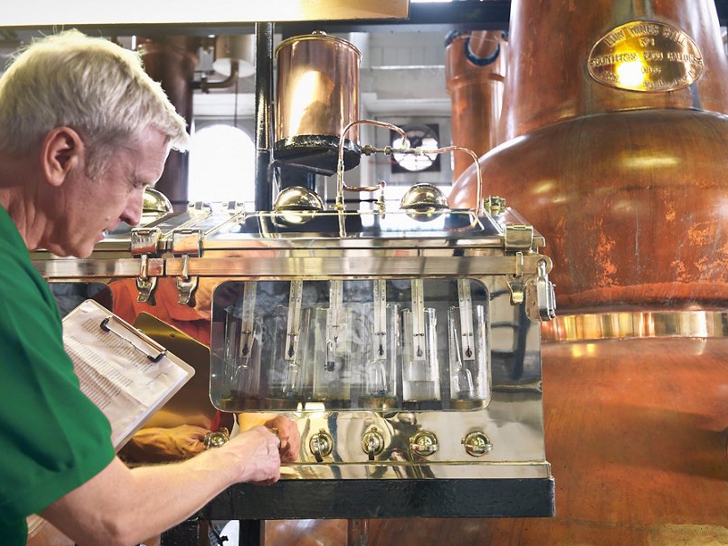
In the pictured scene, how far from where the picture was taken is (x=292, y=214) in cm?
126

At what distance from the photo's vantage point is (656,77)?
2.06 m

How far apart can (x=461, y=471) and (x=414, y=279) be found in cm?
29

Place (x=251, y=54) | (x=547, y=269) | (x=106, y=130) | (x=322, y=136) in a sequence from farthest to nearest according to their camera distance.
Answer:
(x=251, y=54) → (x=322, y=136) → (x=547, y=269) → (x=106, y=130)

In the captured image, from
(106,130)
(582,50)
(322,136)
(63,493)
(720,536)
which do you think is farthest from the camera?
(582,50)

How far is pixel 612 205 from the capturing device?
184cm

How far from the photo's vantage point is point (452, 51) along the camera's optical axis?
16.4 feet

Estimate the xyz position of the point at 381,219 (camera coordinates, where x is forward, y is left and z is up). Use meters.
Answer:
(1.25, -0.03, 0.10)

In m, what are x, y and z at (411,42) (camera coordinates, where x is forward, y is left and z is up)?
(9.75, -0.66, 3.18)

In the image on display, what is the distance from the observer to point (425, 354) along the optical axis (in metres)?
1.04

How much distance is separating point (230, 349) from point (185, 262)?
149 mm

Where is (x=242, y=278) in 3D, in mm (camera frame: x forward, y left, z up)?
(1029, 177, -9)

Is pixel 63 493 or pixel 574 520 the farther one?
pixel 574 520

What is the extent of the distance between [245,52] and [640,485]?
612 cm

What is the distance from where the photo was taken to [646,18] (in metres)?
2.10

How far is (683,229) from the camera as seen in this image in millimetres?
1815

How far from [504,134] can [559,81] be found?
0.30 metres

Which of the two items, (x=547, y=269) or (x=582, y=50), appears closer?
(x=547, y=269)

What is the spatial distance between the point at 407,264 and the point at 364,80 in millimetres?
9064

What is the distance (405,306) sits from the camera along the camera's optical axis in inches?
41.8

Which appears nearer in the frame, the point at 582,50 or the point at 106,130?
the point at 106,130

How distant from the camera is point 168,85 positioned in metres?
5.92

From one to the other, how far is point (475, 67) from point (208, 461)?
4549mm
